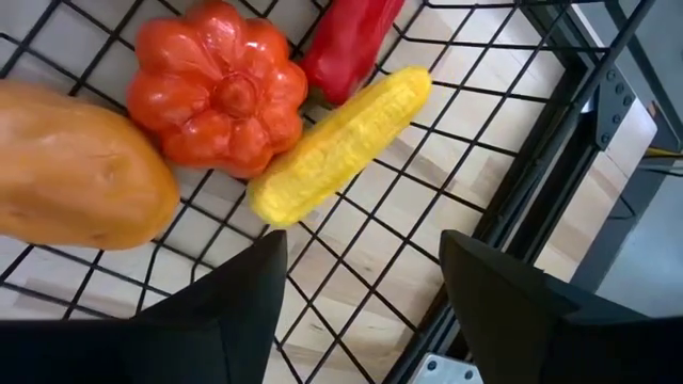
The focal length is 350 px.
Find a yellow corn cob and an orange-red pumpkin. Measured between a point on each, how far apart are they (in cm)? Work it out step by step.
Yellow corn cob: at (342, 144), depth ≈ 18.2 cm
Orange-red pumpkin: at (219, 90), depth ≈ 14.5 cm
Offset in the image plane ≈ 5.5 cm
Depth offset = 18.2 − 14.5 = 3.7 cm
Total distance = √(offset in the image plane² + depth offset²) = √(5.5² + 3.7²) = 6.6 cm
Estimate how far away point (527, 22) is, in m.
0.276
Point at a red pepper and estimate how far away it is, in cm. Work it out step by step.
Position in the image: (347, 44)
Opposite edges: (316, 28), (377, 56)
Span in pixels = √((377 − 316)² + (56 − 28)²) = 67 px
Physical span ≈ 3.7 cm
Distance = focal length × physical span ÷ span in pixels = 350 × 3.7 ÷ 67 = 19.3 cm
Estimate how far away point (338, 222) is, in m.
0.252
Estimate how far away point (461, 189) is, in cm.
29.3
